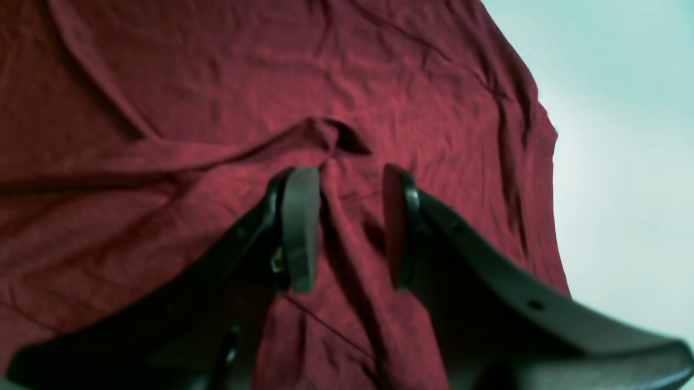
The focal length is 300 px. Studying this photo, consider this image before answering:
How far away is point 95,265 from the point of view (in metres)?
0.168

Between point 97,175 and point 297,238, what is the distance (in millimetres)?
167

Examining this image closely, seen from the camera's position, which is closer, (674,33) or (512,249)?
(512,249)

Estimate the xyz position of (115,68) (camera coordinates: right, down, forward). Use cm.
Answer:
(-15.2, -8.3, 19.3)

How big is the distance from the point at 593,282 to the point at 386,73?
22.3 centimetres

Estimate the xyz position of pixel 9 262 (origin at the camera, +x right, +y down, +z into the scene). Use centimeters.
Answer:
(-18.7, 3.7, 16.0)

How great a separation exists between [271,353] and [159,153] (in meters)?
0.142

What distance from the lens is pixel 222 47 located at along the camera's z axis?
0.209m

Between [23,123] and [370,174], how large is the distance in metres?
0.219

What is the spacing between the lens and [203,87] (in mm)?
201

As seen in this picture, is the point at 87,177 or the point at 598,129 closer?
the point at 87,177

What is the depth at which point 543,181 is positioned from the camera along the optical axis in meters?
0.229

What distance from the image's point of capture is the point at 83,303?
6.41 inches

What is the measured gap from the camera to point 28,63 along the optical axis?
0.185 metres

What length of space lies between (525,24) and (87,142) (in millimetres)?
346

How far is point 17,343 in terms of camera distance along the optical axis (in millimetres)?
154

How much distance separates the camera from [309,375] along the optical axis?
0.582ft

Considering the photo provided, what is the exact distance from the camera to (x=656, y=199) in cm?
25.3

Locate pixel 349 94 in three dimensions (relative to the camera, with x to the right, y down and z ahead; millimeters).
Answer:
(1, -74, 217)

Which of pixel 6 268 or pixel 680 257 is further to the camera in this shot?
pixel 680 257

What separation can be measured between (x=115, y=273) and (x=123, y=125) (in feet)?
0.300
